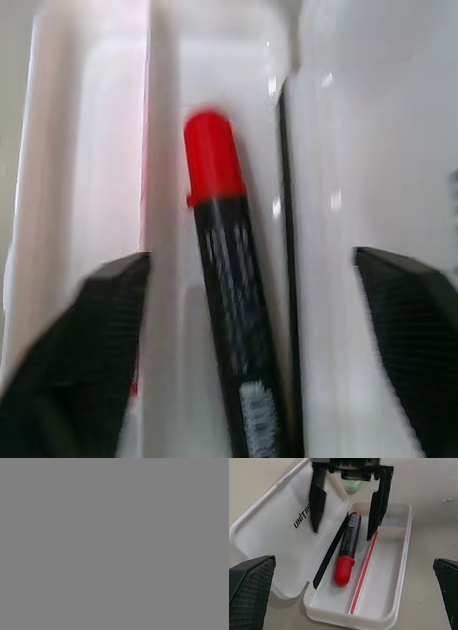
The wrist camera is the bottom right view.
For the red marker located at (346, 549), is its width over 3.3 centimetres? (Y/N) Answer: N
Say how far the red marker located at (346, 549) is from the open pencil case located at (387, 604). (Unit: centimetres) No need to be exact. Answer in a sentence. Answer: Going straight from the red marker located at (346, 549) to the open pencil case located at (387, 604) covers 8 centimetres.
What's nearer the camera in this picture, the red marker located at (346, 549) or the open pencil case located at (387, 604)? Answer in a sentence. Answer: Of the red marker located at (346, 549) and the open pencil case located at (387, 604), the lower depth value goes to the open pencil case.
